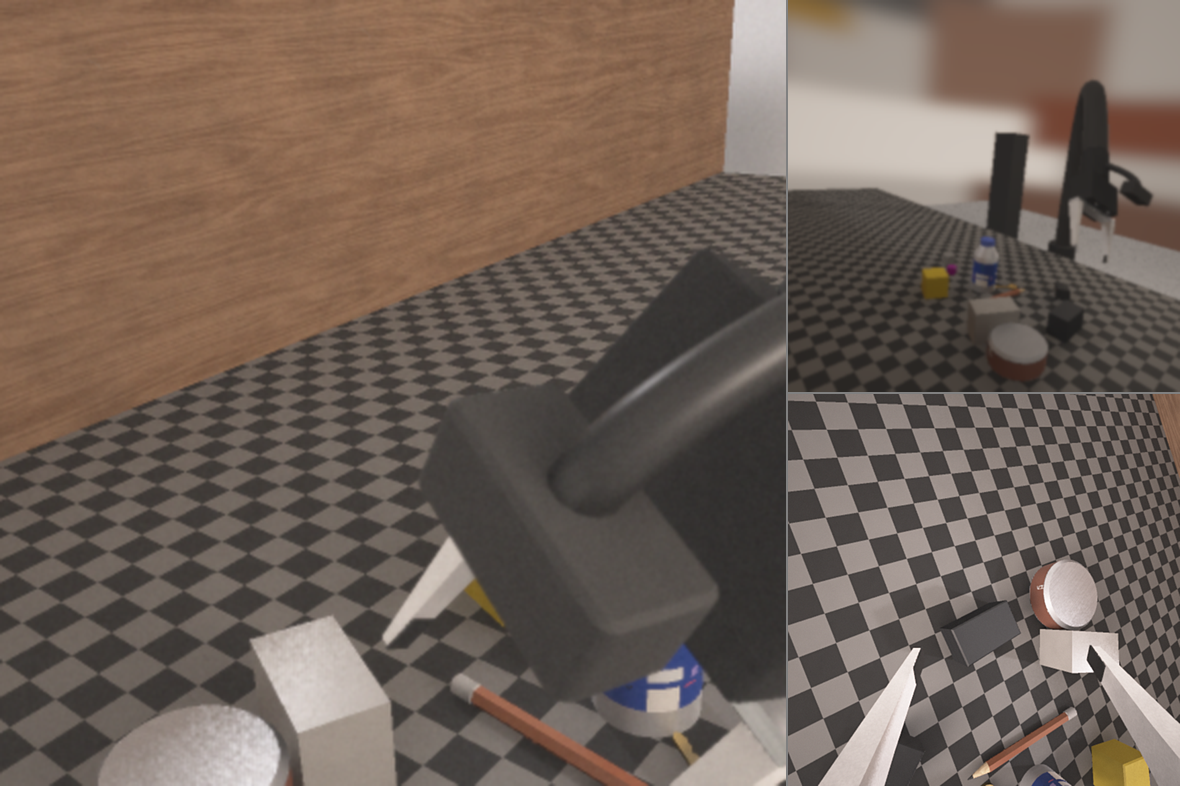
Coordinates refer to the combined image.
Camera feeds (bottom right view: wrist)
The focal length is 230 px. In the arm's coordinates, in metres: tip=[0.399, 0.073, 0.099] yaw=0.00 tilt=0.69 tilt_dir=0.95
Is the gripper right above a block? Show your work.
Block: pixel (980, 632)
Spot straight below the gripper: (937, 636)
Error right in the image ≈ 0.029 m
Error up in the image ≈ 0.005 m
Image right, in the arm's axes = (cos(yaw), sin(yaw)) = (cos(0.00), sin(0.00)) = (1.000, 0.000)
Image up, in the arm's axes = (-sin(yaw), cos(yaw)) = (0.000, 1.000)
Move = error right × image right + error up × image up = 0.029 × (1.000, 0.000) + 0.005 × (0.000, 1.000) = (0.029, 0.005) m
New position = tip + move = (0.399, 0.073) + (0.029, 0.005) = (0.428, 0.078) m
Distance to move = √(0.029² + 0.005²) = 0.029 m
Lined up (within 0.02 m)? 0.029 ≥ 0.02, so no
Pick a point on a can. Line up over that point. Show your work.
Can: pixel (1063, 595)
Spot straight below the gripper: (937, 636)
Error right in the image ≈ 0.137 m
Error up in the image ≈ 0.043 m
Image right, in the arm's axes = (cos(yaw), sin(yaw)) = (cos(0.00), sin(0.00)) = (1.000, 0.000)
Image up, in the arm's axes = (-sin(yaw), cos(yaw)) = (0.000, 1.000)
Move = error right × image right + error up × image up = 0.137 × (1.000, 0.000) + 0.043 × (0.000, 1.000) = (0.137, 0.043) m
New position = tip + move = (0.399, 0.073) + (0.137, 0.043) = (0.536, 0.116) m
Distance to move = √(0.137² + 0.043²) = 0.144 m
Lined up to begin with (within 0.02 m)? 0.144 ≥ 0.02, so no
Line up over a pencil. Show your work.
Pencil: pixel (1023, 742)
Spot straight below the gripper: (937, 636)
Error right in the image ≈ 0.095 m
Error up in the image ≈ -0.116 m
Image right, in the arm's axes = (cos(yaw), sin(yaw)) = (cos(0.00), sin(0.00)) = (1.000, 0.000)
Image up, in the arm's axes = (-sin(yaw), cos(yaw)) = (0.000, 1.000)
Move = error right × image right + error up × image up = 0.095 × (1.000, 0.000) + (-0.116) × (0.000, 1.000) = (0.095, -0.116) m
New position = tip + move = (0.399, 0.073) + (0.095, -0.116) = (0.494, -0.043) m
Distance to move = √(0.095² + (-0.116)²) = 0.150 m
Lined up to begin with (within 0.02 m)? 0.150 ≥ 0.02, so no
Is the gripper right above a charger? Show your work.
Charger: pixel (904, 761)
Spot straight below the gripper: (937, 636)
Error right in the image ≈ -0.030 m
Error up in the image ≈ -0.095 m
Image right, in the arm's axes = (cos(yaw), sin(yaw)) = (cos(0.00), sin(0.00)) = (1.000, 0.000)
Image up, in the arm's axes = (-sin(yaw), cos(yaw)) = (0.000, 1.000)
Move = error right × image right + error up × image up = -0.030 × (1.000, 0.000) + (-0.095) × (0.000, 1.000) = (-0.030, -0.095) m
New position = tip + move = (0.399, 0.073) + (-0.030, -0.095) = (0.369, -0.022) m
Distance to move = √((-0.030)² + (-0.095)²) = 0.100 m
Lined up (within 0.02 m)? 0.100 ≥ 0.02, so no
